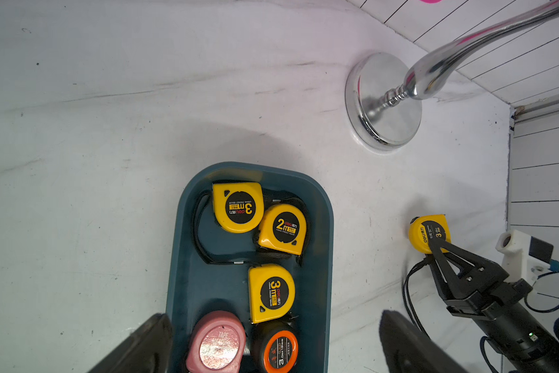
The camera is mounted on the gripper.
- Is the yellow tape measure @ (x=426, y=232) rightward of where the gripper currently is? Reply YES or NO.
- YES
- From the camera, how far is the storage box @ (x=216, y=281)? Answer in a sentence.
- The storage box @ (x=216, y=281) sits about 26.3cm away.
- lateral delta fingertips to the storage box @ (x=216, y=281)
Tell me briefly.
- Maybe 6.0cm to the left.
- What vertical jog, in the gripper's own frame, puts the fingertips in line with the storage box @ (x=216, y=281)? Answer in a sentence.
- The gripper should go 11.6cm down.
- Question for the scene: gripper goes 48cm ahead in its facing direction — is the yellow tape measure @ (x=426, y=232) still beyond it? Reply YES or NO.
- NO
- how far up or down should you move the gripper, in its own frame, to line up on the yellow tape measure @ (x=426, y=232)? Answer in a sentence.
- Shift 12.1cm down.
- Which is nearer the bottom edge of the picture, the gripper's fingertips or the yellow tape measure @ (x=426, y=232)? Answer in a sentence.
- The gripper's fingertips are closer to the bottom edge than the yellow tape measure @ (x=426, y=232).
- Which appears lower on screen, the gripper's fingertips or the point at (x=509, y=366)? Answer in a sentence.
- The point at (x=509, y=366) is lower in the camera image.
